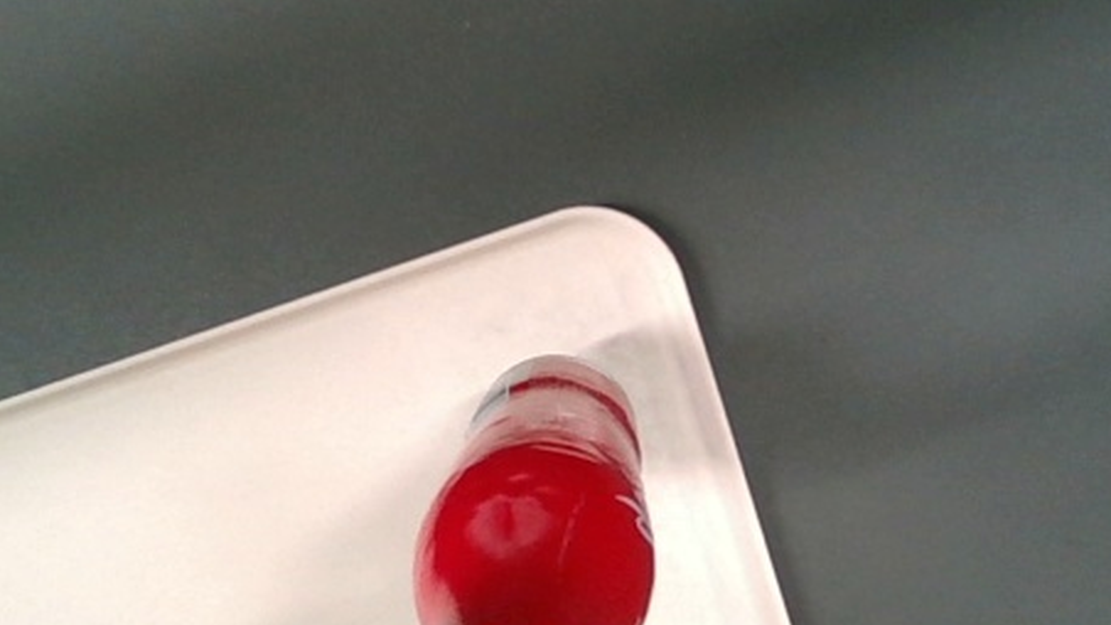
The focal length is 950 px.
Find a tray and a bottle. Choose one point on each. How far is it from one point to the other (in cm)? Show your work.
Tray: pixel (141, 562), depth ≈ 36.5 cm
Bottle: pixel (534, 542), depth ≈ 17.9 cm
Gap across the image ≈ 16.3 cm
Depth gap = 36.5 - 17.9 = 18.6 cm
Total distance = √(gap across the image² + depth gap²) = √(16.3² + 18.6²) = 24.7 cm
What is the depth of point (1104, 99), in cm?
31.9
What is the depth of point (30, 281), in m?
0.349
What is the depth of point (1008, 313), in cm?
33.2
